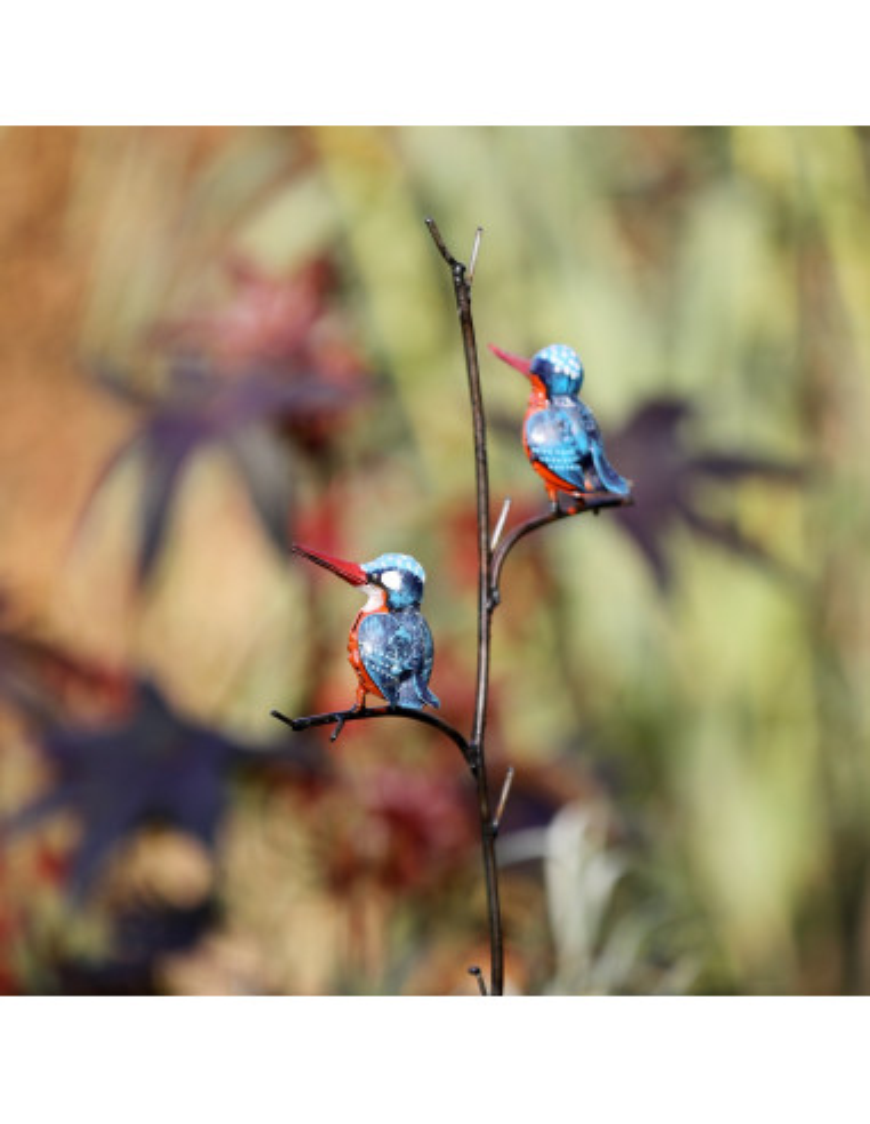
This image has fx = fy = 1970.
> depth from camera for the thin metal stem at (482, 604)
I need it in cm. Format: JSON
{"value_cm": 85.2}
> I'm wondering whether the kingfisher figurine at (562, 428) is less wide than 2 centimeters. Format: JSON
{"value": false}
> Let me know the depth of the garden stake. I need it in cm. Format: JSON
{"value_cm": 87.5}
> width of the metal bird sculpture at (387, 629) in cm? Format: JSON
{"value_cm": 3.5}
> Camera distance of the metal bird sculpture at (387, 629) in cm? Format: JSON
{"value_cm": 86.9}
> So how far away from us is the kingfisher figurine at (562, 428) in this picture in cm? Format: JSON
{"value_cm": 89.6}
